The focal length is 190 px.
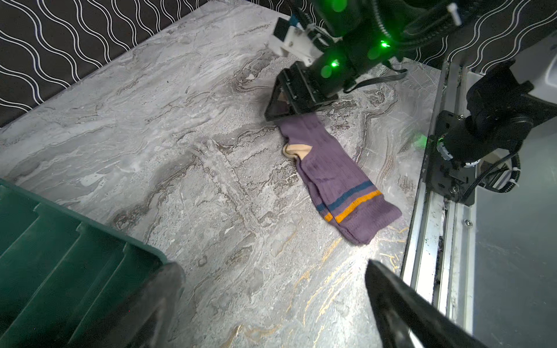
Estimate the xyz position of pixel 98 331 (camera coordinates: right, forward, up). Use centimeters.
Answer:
(-5.5, 6.1, -5.0)

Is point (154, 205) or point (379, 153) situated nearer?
point (154, 205)

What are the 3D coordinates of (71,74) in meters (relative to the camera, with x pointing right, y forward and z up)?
(-0.461, 0.443, 0.187)

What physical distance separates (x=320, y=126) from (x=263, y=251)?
0.798ft

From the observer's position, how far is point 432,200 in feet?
1.068

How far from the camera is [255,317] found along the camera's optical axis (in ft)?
0.792

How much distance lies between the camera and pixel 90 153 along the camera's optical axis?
0.345 meters

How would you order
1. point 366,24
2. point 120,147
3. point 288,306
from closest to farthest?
point 366,24
point 288,306
point 120,147

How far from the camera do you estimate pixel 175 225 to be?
291mm

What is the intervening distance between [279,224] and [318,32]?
0.274 m

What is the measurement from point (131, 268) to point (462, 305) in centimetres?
41.4

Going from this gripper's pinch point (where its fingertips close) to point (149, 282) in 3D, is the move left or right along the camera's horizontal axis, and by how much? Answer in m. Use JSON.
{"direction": "left", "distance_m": 0.050}

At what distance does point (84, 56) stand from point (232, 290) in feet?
1.894

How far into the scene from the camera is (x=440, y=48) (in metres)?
0.516

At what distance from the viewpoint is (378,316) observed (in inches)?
3.41

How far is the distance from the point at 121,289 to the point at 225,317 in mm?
124

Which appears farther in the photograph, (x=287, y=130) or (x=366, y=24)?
(x=287, y=130)

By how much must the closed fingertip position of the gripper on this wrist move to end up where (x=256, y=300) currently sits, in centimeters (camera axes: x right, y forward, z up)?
(-2.1, 15.6, -11.3)

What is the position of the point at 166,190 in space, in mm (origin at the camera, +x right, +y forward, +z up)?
(-175, 317, -41)

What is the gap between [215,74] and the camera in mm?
459

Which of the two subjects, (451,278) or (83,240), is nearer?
(83,240)

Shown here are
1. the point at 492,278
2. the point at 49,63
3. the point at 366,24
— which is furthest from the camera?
the point at 49,63

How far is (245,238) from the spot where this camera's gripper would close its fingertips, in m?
0.203

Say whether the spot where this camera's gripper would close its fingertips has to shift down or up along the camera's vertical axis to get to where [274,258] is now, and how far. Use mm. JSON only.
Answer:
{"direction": "down", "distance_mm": 74}

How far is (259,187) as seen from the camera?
32.6 centimetres

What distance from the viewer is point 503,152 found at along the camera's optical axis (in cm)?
32.7

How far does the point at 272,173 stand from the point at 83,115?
38.8 cm
